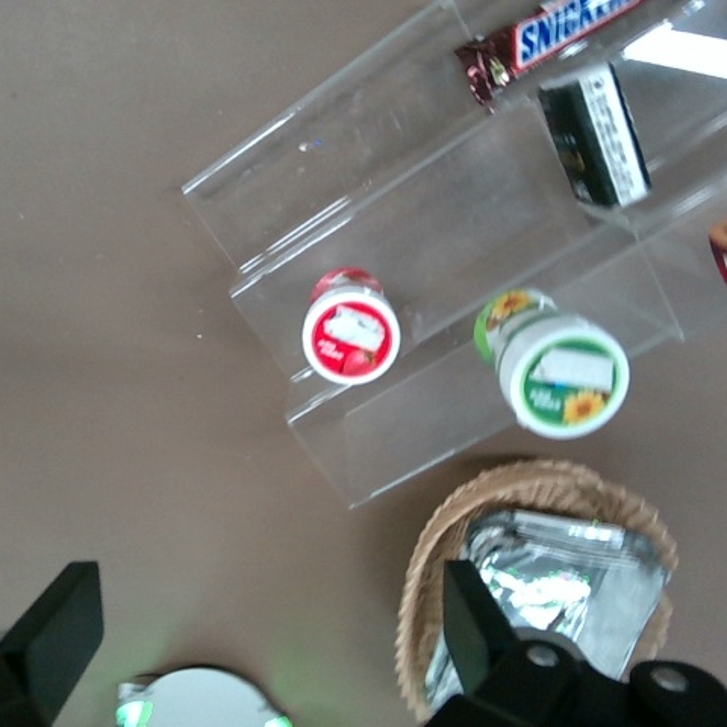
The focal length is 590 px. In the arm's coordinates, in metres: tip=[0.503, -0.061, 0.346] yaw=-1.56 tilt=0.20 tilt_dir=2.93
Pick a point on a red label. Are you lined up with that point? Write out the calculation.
Red label: pixel (353, 333)
Going straight down, the gripper lands at: (309, 353)
Gap right in the picture ≈ 0.025 m
Gap up in the picture ≈ 0.011 m
Picture right, in the arm's axes = (cos(yaw), sin(yaw)) = (cos(-1.56), sin(-1.56)) = (0.011, -1.000)
Picture up, in the arm's axes = (-sin(yaw), cos(yaw)) = (1.000, 0.011)
Move = gap right · picture right + gap up · picture up = 0.025 · (0.011, -1.000) + 0.011 · (1.000, 0.011) = (0.011, -0.025) m
New position = tip + move = (0.503, -0.061) + (0.011, -0.025) = (0.514, -0.086) m
Length of the move = √(0.011² + (-0.025)²) = 0.027 m
Lined up (within 0.02 m)? 0.027 ≥ 0.02, so no
